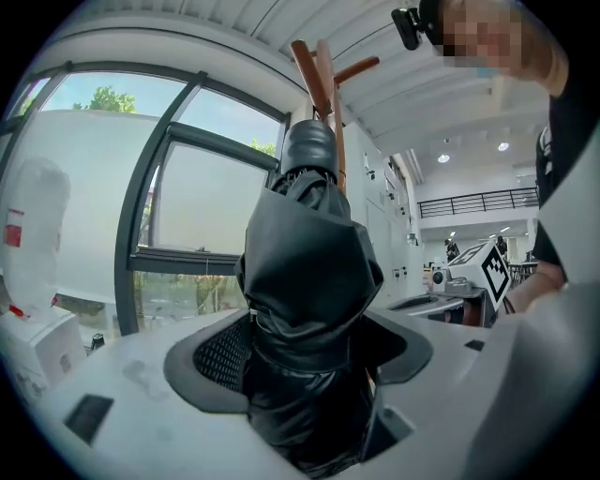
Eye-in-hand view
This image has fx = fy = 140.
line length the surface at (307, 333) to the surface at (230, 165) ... 119 cm.
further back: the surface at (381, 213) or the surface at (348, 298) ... The surface at (381, 213).
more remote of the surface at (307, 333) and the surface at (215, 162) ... The surface at (215, 162).
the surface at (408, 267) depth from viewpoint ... 99 cm.
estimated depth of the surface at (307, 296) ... 8 cm.
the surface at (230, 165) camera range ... 94 cm.
